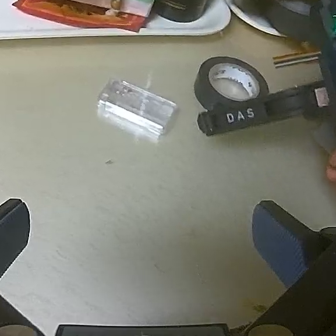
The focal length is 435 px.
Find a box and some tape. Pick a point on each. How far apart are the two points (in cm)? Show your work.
Box: pixel (138, 107), depth ~ 37.8 cm
Tape: pixel (203, 87), depth ~ 39.6 cm
Gap across the image ~ 6.2 cm
Depth gap = 39.6 - 37.8 = 1.8 cm
Total distance = sqrt(gap across the image**2 + depth gap**2) = sqrt(6.2**2 + 1.8**2) = 6.5 cm
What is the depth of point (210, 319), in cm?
26.9
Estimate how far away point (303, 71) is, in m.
0.470
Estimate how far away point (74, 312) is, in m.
0.257
